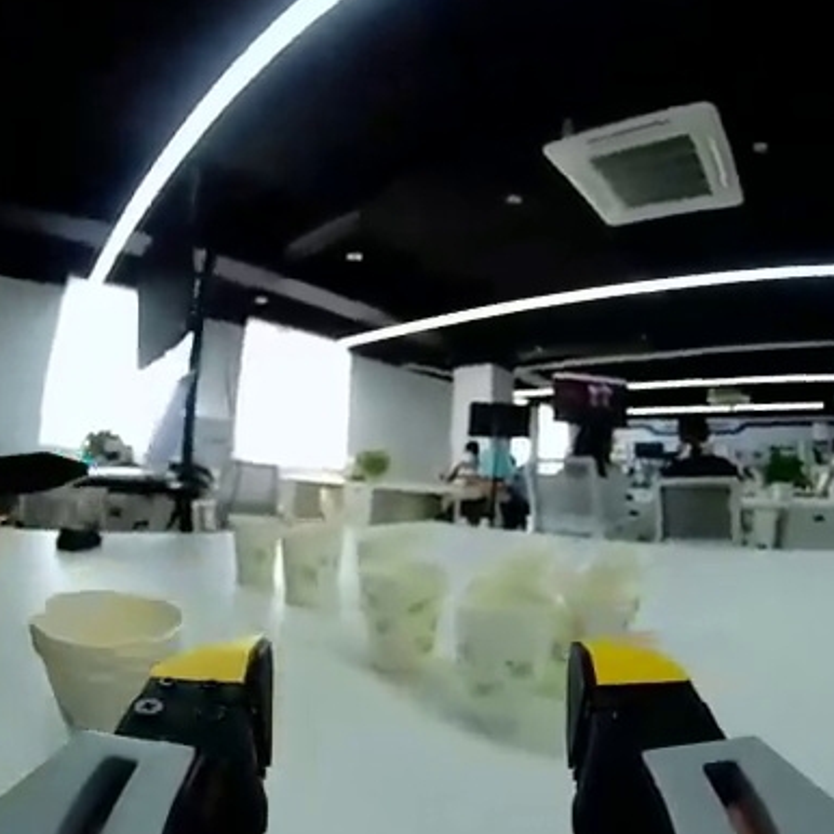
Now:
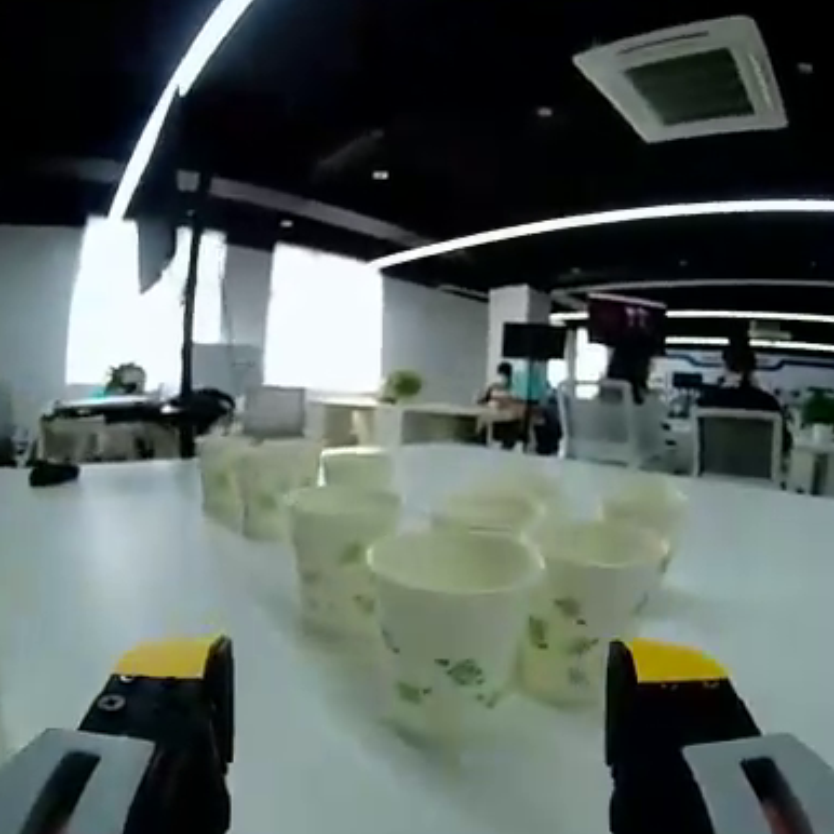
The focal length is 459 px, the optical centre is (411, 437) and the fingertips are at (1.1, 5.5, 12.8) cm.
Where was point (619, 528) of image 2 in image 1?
[588, 585]
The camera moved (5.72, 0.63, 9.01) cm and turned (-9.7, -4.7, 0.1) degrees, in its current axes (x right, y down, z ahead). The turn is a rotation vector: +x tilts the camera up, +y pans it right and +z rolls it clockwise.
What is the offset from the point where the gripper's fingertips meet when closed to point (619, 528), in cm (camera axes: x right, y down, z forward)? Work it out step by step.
In image 1: (588, 585)
Lens distortion: too large to triangulate
Depth by eye ~ 22.6 cm
Right of the camera ~ 11.2 cm
Down from the camera ~ 4.9 cm
From the fingertips = (right, down, depth) - fingertips = (11.2, 4.9, 22.6) - (1.1, 5.5, 12.8) = (10.1, -0.6, 9.8) cm
Would closing now pinch that exact spot? no
